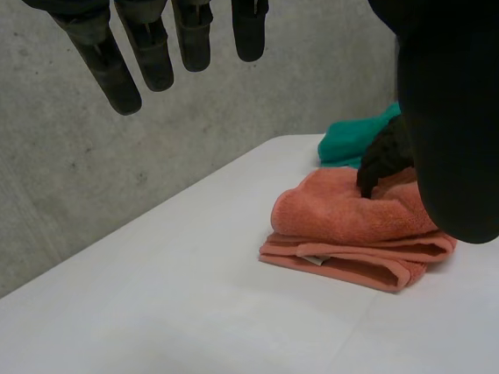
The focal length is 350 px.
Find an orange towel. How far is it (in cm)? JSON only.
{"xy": [381, 241], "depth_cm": 37.6}
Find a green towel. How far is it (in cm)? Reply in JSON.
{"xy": [342, 147], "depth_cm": 64.2}
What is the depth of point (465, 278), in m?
0.332
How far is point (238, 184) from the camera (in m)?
0.744
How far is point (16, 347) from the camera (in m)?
0.429
